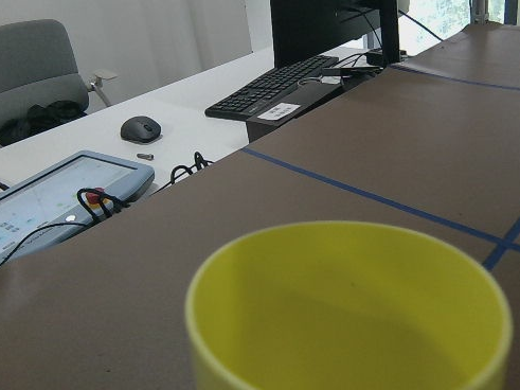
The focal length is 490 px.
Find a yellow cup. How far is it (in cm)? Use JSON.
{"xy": [311, 305], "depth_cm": 14.5}
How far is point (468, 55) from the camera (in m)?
0.998
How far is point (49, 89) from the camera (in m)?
2.050
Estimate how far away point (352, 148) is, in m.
0.693
